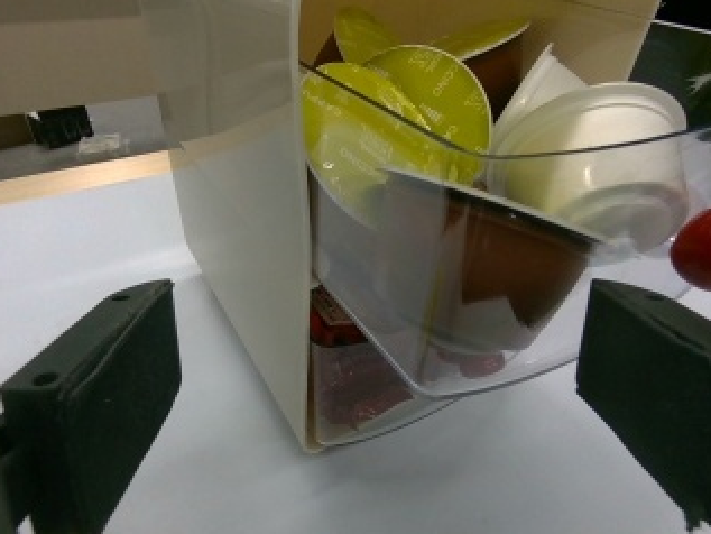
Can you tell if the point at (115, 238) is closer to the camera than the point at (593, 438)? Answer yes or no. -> no
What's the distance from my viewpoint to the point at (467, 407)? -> roughly 23.4 cm
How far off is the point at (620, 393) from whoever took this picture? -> roughly 8.5 cm
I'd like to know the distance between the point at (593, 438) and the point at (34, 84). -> roughly 162.6 cm
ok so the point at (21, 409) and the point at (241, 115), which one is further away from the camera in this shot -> the point at (241, 115)
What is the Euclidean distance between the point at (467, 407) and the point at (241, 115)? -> roughly 17.0 cm
